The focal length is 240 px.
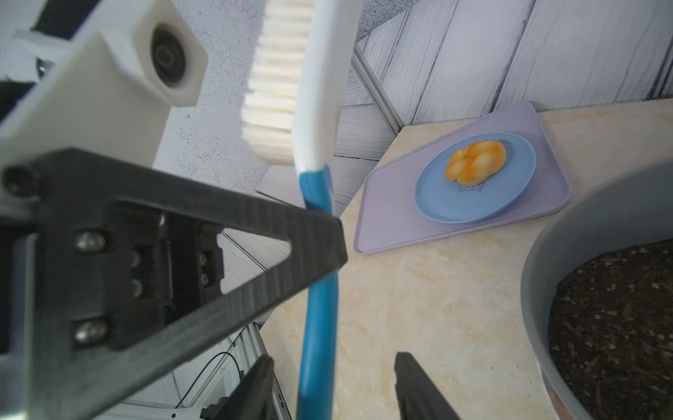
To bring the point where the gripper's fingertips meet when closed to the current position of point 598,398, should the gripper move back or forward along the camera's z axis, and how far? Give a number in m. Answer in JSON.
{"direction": "forward", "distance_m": 0.072}

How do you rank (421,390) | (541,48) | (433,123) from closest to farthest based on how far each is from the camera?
(421,390) < (541,48) < (433,123)

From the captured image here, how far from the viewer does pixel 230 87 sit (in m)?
0.518

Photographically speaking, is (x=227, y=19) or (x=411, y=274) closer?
(x=411, y=274)

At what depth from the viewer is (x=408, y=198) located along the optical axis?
1.717ft

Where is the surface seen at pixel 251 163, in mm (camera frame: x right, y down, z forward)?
(-204, -135, 588)

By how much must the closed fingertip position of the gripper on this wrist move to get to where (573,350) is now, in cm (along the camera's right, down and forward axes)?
(19.2, 4.5, 9.3)

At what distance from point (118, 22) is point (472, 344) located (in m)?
0.402

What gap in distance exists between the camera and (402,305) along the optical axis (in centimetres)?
40.1

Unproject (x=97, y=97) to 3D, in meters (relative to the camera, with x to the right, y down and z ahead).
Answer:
(-0.080, -0.040, 0.080)

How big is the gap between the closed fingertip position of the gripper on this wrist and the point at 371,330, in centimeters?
35.2

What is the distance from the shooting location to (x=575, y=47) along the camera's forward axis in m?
0.352

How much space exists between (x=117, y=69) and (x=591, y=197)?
10.81 inches

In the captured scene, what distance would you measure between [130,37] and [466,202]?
1.494 ft

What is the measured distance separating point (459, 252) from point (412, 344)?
0.511 feet

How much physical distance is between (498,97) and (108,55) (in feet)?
1.974

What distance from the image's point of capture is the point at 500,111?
475 millimetres

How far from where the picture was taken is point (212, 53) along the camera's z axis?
48.6cm

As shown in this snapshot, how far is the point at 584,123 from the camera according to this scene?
1.184 ft

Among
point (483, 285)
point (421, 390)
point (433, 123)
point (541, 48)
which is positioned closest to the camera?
point (421, 390)

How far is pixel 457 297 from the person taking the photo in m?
0.350

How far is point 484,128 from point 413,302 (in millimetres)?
365

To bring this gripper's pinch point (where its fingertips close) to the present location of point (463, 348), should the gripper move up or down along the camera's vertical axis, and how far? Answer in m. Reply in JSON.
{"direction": "down", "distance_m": 0.106}

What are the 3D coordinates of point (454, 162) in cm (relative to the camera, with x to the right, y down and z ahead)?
(22.9, -10.4, 44.5)

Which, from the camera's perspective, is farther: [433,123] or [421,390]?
[433,123]

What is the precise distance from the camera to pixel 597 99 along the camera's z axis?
37.2 centimetres

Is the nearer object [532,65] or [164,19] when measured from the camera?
[164,19]
